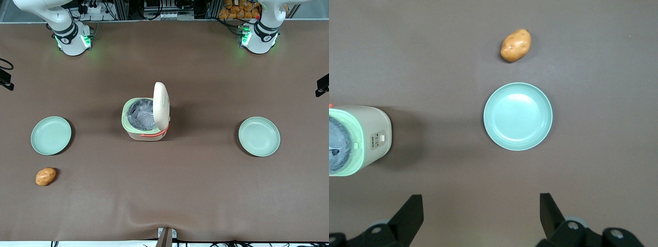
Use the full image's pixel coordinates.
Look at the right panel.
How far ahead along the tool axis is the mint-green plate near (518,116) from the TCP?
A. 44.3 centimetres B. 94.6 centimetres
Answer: A. 44.3 centimetres
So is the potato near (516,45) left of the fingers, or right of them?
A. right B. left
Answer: A. right
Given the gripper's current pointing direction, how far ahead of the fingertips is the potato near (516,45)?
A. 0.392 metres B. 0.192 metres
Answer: A. 0.392 metres
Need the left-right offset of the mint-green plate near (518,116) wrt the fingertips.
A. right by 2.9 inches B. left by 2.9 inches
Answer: A. right by 2.9 inches
